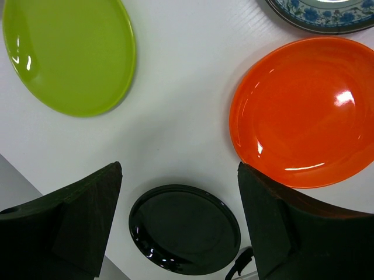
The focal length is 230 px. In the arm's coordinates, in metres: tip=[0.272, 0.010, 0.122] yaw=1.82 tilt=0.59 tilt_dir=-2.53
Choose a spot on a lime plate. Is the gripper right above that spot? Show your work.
Lime plate: pixel (67, 52)
Where the gripper would land: (206, 124)
Error right in the image ≈ -0.153 m
Error up in the image ≈ 0.078 m
Image right, in the arm's axes = (cos(yaw), sin(yaw)) = (cos(1.82), sin(1.82)) = (-0.247, 0.969)
Image up, in the arm's axes = (-sin(yaw), cos(yaw)) = (-0.969, -0.247)
Move = error right × image right + error up × image up = -0.153 × (-0.247, 0.969) + 0.078 × (-0.969, -0.247) = (-0.038, -0.168) m
Target = tip + move = (0.272, 0.010) + (-0.038, -0.168) = (0.234, -0.158) m
Length of the move = √((-0.038)² + (-0.168)²) = 0.172 m
Lined up (within 0.02 m)? 0.172 ≥ 0.02, so no
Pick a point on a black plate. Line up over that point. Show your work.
Black plate: pixel (184, 230)
Where the gripper would land: (206, 124)
Error right in the image ≈ -0.028 m
Error up in the image ≈ -0.151 m
Image right, in the arm's axes = (cos(yaw), sin(yaw)) = (cos(1.82), sin(1.82)) = (-0.247, 0.969)
Image up, in the arm's axes = (-sin(yaw), cos(yaw)) = (-0.969, -0.247)
Move = error right × image right + error up × image up = -0.028 × (-0.247, 0.969) + (-0.151) × (-0.969, -0.247) = (0.153, 0.010) m
Target = tip + move = (0.272, 0.010) + (0.153, 0.010) = (0.425, 0.020) m
Length of the move = √(0.153² + 0.010²) = 0.153 m
Lined up to begin with (within 0.02 m)? 0.153 ≥ 0.02, so no
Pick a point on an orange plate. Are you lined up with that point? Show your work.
Orange plate: pixel (304, 111)
Where the gripper would land: (206, 124)
Error right in the image ≈ 0.100 m
Error up in the image ≈ 0.019 m
Image right, in the arm's axes = (cos(yaw), sin(yaw)) = (cos(1.82), sin(1.82)) = (-0.247, 0.969)
Image up, in the arm's axes = (-sin(yaw), cos(yaw)) = (-0.969, -0.247)
Move = error right × image right + error up × image up = 0.100 × (-0.247, 0.969) + 0.019 × (-0.969, -0.247) = (-0.043, 0.092) m
Target = tip + move = (0.272, 0.010) + (-0.043, 0.092) = (0.229, 0.102) m
Length of the move = √((-0.043)² + 0.092²) = 0.102 m
Lined up (within 0.02 m)? 0.102 ≥ 0.02, so no
